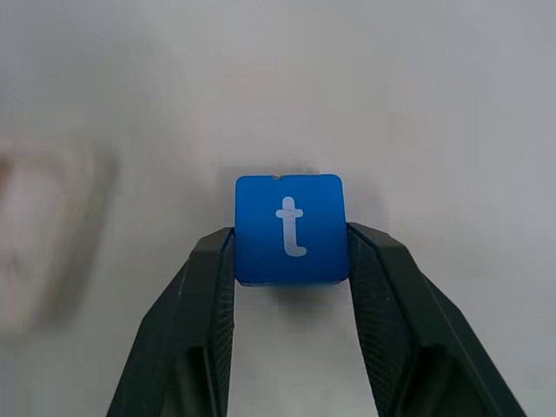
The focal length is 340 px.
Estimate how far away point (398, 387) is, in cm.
6.4
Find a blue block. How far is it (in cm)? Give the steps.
Position in the image: (290, 227)
Endpoints: (234, 231), (345, 228)
Apparent size = √((345 − 234)² + (231 − 228)²) = 111 px
Actual size ≈ 3.1 cm
Depth = focal length × actual size ÷ apparent size = 340 × 3.1 ÷ 111 = 9.5 cm
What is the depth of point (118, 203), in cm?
12.6
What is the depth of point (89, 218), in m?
0.12
